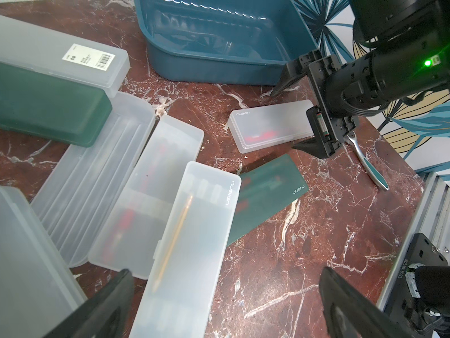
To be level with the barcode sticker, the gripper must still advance 23.4 centimeters.
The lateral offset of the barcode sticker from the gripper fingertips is 19.4 centimeters to the left.
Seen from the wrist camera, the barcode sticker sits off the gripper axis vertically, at 9.9 centimeters up.
